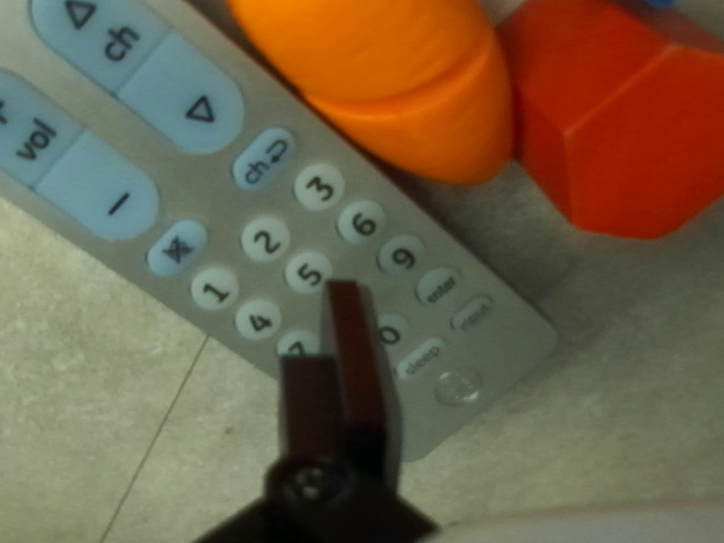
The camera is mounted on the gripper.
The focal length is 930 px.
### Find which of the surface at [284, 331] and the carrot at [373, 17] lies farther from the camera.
the surface at [284, 331]

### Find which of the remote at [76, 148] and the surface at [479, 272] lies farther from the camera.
the surface at [479, 272]

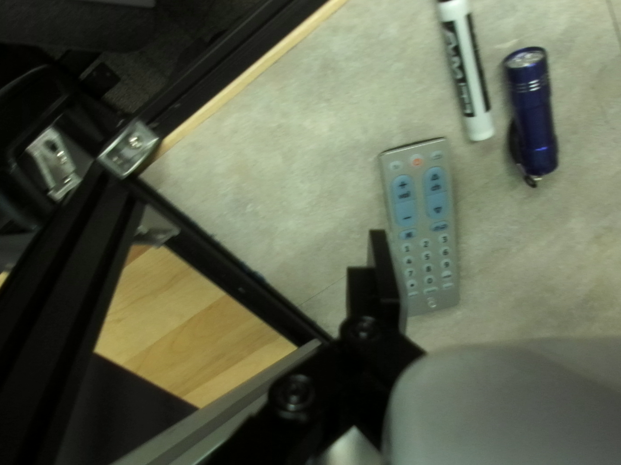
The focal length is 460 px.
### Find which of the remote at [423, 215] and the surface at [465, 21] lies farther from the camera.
the remote at [423, 215]

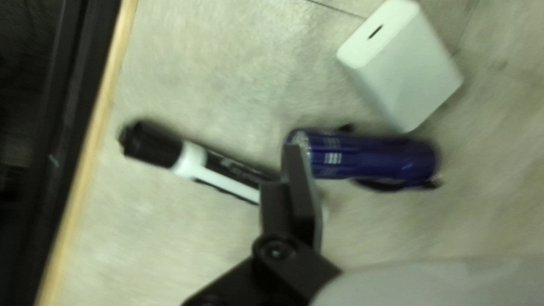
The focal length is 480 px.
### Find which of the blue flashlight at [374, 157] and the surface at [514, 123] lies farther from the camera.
the surface at [514, 123]

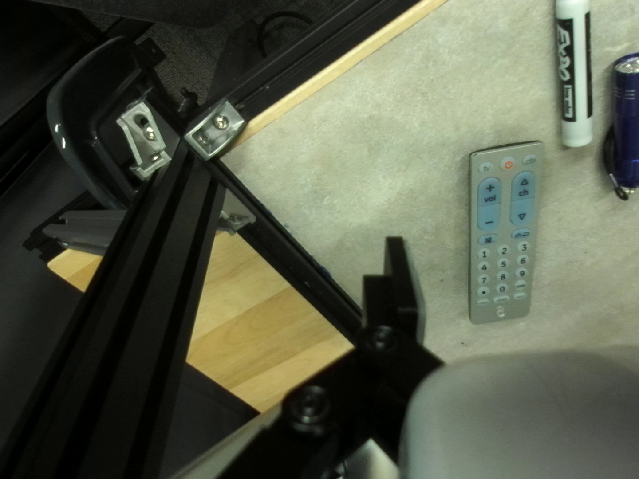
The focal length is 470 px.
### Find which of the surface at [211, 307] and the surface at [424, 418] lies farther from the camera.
the surface at [211, 307]

